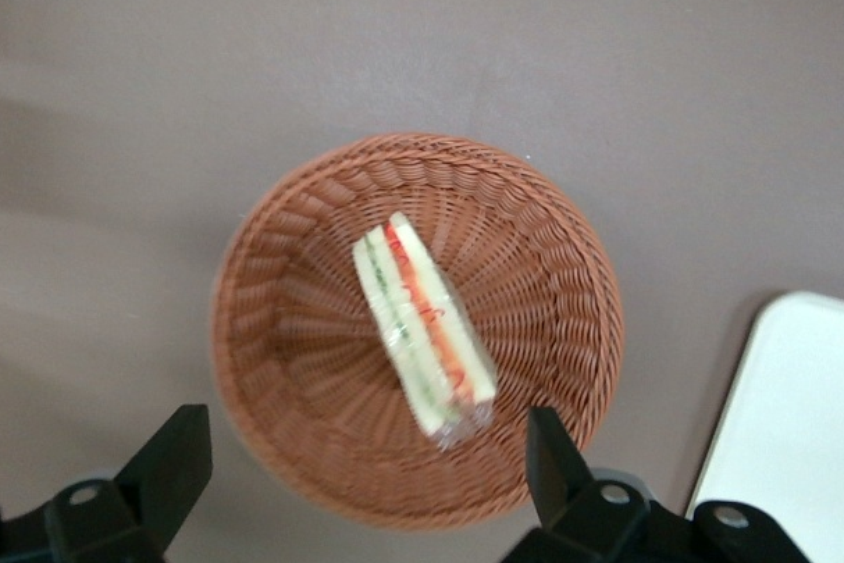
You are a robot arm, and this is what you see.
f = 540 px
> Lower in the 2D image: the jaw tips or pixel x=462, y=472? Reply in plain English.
Pixel x=462, y=472 is lower in the 2D image.
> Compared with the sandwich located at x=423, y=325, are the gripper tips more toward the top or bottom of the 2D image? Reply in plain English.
The gripper tips are closer to the bottom edge than the sandwich located at x=423, y=325.
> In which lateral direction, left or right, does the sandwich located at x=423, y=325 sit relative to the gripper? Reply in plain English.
For alignment with the sandwich located at x=423, y=325, the direction of travel is right.
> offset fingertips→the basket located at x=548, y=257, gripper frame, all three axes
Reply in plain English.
From the current fingertip position, the basket located at x=548, y=257 is reached by moving 11.5 centimeters to the right, 0.0 centimeters up and 24.2 centimeters forward.
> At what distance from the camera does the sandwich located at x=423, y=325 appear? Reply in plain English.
The depth at the sandwich located at x=423, y=325 is 33.6 centimeters.
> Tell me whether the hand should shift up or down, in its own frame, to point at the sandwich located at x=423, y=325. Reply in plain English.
To aim directly at the sandwich located at x=423, y=325, the end effector must shift, in its own frame, down.
